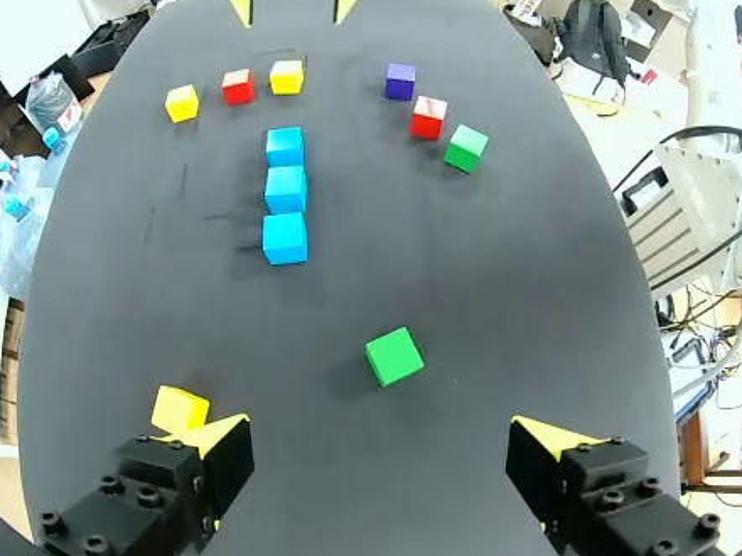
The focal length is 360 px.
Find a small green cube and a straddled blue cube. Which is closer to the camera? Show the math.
Small green cube: pixel (393, 356), depth ≈ 23.1 cm
Straddled blue cube: pixel (285, 229), depth ≈ 25.9 cm
Compare the depths: 23.1 < 25.9
Closer to the camera: small green cube
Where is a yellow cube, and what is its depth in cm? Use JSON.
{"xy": [181, 103], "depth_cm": 31.4}
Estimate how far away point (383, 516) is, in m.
0.220
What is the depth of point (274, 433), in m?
0.236
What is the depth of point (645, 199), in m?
0.858
